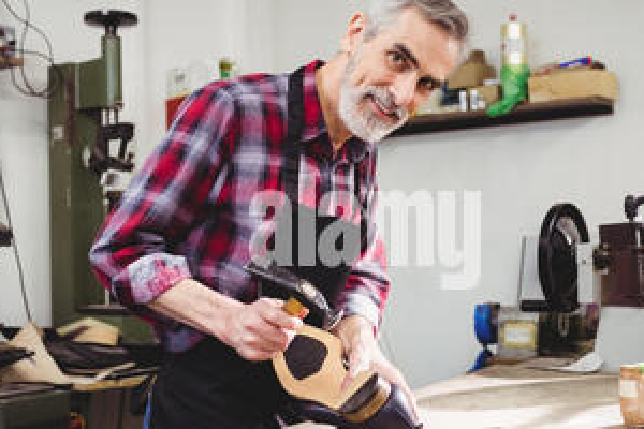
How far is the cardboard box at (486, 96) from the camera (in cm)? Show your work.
Opposite edges: (471, 96), (499, 96)
Actual size ≈ 12.7 cm
Size in pixels = 499 - 471 = 28 px
Focal length ≈ 760 px
Distance from the camera = focal length × actual size / size in pixels = 760 × 12.7 / 28 = 344.7 cm
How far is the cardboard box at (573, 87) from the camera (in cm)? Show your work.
Opposite edges: (527, 87), (619, 84)
Actual size ≈ 38.9 cm
Size in pixels = √((619 - 527)² + (87 - 84)²) = 92 px
Distance from the camera = focal length × actual size / size in pixels = 760 × 38.9 / 92 = 321.3 cm
